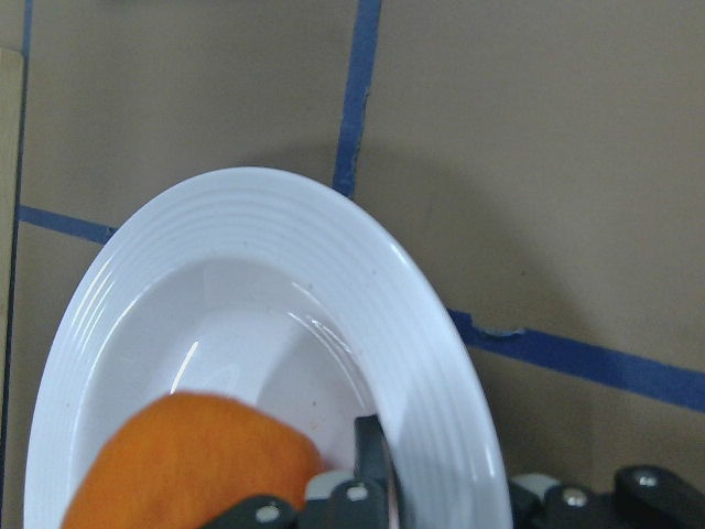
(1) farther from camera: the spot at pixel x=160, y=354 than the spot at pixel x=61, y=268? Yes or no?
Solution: No.
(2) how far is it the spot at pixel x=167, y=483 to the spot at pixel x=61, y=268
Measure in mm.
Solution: 178 millimeters.
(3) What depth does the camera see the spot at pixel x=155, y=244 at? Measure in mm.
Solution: 189 millimeters.
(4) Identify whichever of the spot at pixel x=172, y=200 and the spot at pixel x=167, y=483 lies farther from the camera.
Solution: The spot at pixel x=172, y=200.
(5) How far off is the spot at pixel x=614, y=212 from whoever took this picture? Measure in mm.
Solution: 135 millimeters.
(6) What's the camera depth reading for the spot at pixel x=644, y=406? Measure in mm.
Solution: 132 millimeters.
